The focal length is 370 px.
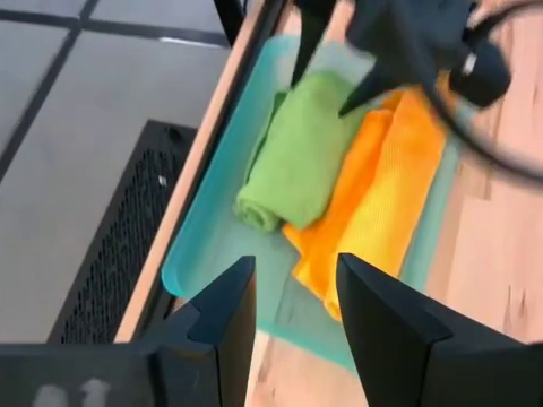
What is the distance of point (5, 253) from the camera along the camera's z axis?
1398 mm

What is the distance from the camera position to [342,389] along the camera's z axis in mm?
289

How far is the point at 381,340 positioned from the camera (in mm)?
74

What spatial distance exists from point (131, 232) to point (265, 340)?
43.6cm

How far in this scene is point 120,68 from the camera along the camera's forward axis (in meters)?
1.607

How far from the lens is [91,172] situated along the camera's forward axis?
144.7 cm

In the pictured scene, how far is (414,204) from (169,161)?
52.2 centimetres

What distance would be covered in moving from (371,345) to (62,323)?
0.690 metres

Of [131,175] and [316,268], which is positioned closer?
[316,268]

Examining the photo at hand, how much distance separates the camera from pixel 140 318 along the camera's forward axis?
0.313 m

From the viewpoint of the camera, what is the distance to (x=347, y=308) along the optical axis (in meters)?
0.094

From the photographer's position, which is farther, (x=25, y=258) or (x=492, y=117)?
(x=25, y=258)

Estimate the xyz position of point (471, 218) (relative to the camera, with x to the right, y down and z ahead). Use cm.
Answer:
(17.0, 1.3, 31.7)

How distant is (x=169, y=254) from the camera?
30.0 cm

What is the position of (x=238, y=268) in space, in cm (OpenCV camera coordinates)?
(-0.9, 1.7, 9.4)

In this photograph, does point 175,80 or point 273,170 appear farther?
point 175,80

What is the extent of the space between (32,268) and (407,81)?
1519 mm

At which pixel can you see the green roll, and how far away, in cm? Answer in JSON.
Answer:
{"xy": [298, 153], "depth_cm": 33.1}
